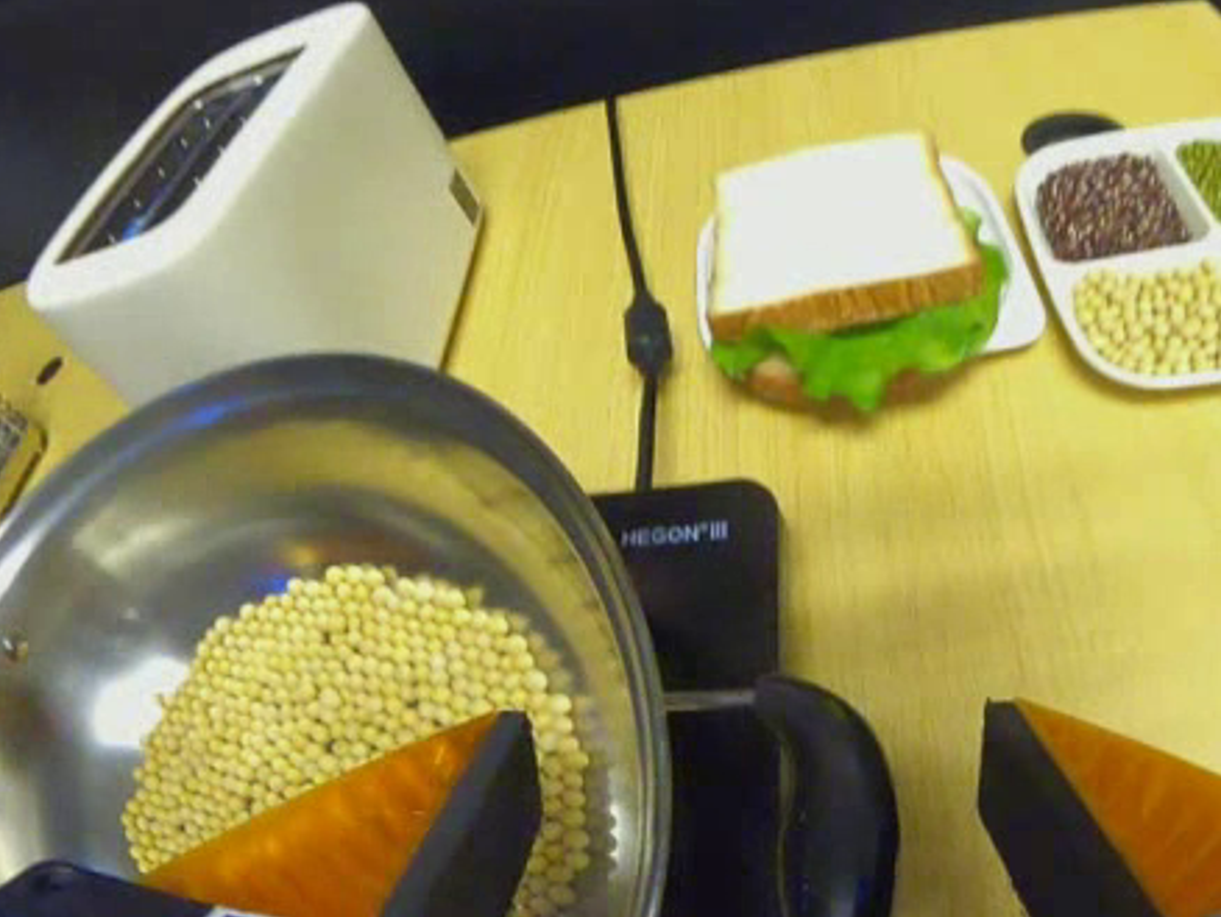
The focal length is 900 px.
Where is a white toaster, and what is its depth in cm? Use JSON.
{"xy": [263, 238], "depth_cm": 30.2}
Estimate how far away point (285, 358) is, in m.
0.25
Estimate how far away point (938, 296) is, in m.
0.32
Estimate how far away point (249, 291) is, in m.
0.30
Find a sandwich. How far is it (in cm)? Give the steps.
Position in the image: (859, 271)
Endpoints: (708, 299), (998, 254)
Size in pixels = √((998 − 708)² + (299 − 254)²) = 293 px
Physical size ≈ 10.9 cm
Distance from the camera = focal length × physical size / size in pixels = 900 × 10.9 / 293 = 33.5 cm
